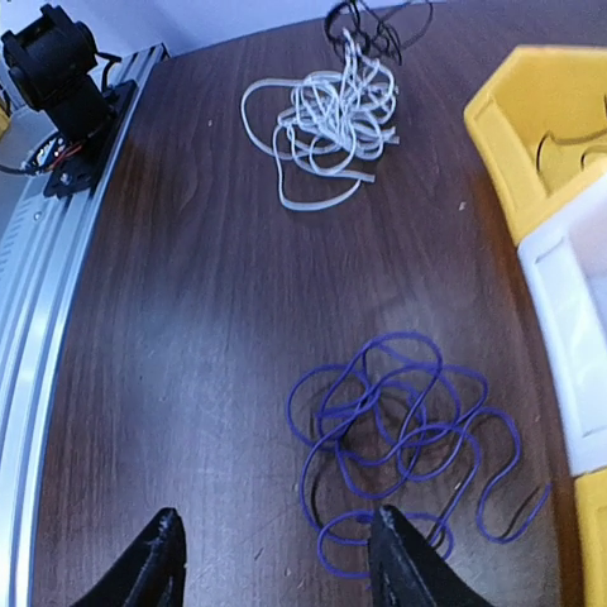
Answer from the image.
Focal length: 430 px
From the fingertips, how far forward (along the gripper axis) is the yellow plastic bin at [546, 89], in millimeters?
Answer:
199 millimeters
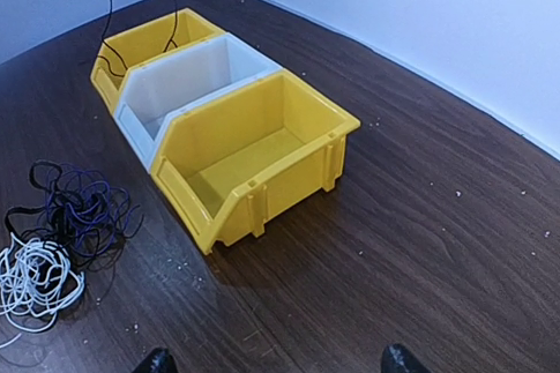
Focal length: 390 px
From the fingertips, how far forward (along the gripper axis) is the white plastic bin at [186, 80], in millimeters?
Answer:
432 millimeters
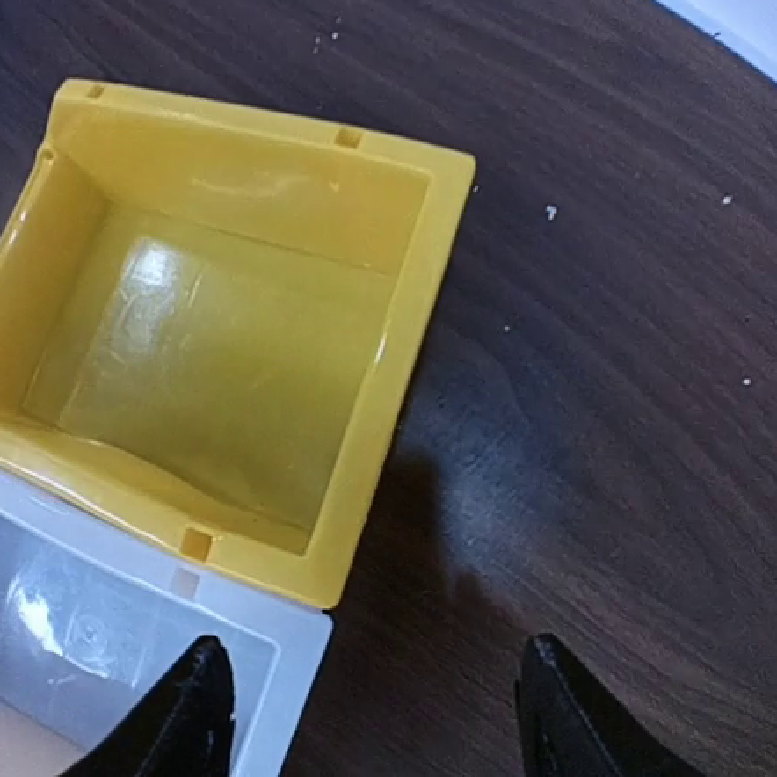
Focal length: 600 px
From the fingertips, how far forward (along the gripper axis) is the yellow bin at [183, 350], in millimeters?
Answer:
143 millimeters
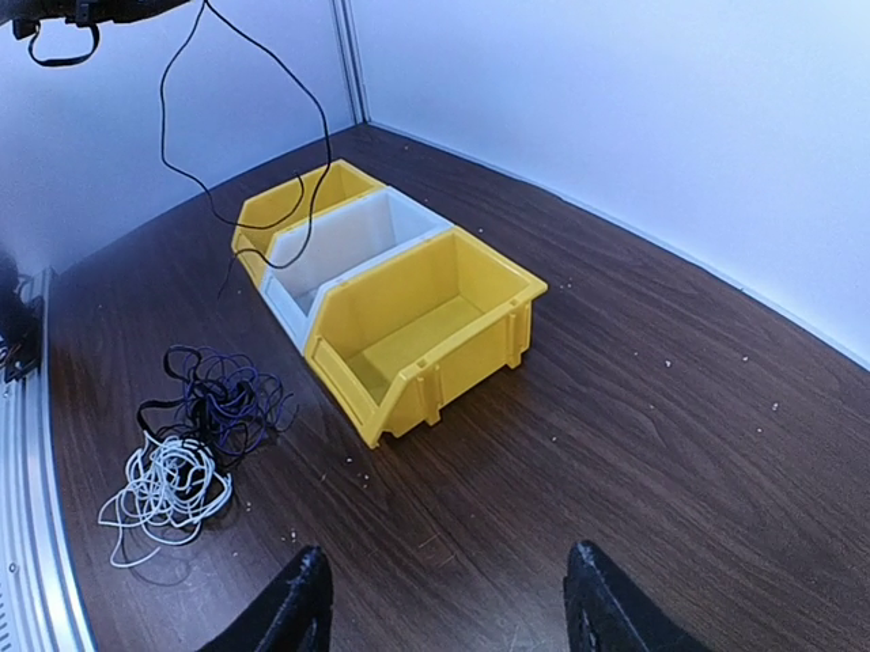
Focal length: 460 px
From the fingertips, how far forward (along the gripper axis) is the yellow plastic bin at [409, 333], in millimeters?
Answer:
338 millimeters
